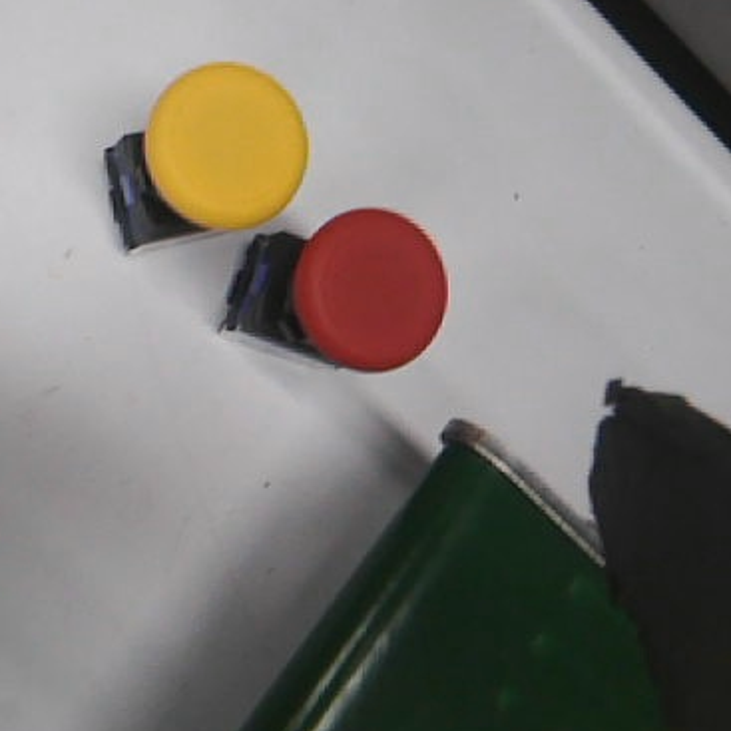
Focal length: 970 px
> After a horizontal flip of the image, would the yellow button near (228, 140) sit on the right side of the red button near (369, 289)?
yes
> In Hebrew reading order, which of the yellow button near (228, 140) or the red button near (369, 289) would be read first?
the red button
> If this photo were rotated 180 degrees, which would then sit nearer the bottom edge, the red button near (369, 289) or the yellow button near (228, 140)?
the yellow button
